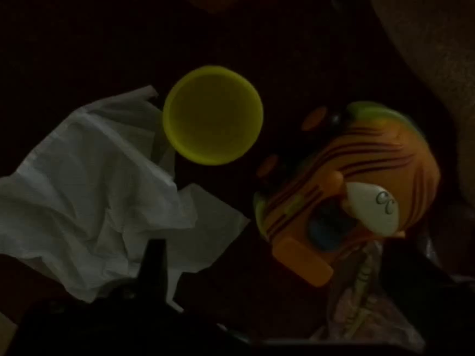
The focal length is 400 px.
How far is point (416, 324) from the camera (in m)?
0.135
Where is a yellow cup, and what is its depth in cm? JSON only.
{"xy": [212, 115], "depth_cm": 26.0}
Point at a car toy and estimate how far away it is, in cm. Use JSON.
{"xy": [362, 158], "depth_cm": 23.2}
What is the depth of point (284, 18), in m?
0.238
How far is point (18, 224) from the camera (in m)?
0.306
